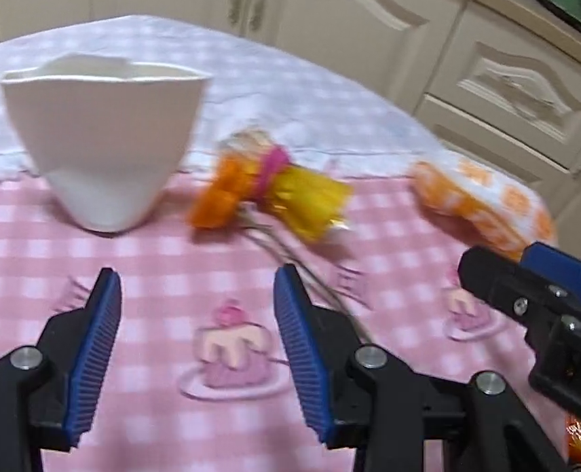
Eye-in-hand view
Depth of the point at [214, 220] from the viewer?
8.5 inches
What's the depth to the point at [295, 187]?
9.0 inches
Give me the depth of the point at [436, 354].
8.8 inches
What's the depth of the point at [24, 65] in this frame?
10.7 inches
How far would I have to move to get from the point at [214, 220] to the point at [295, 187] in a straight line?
1.9 inches
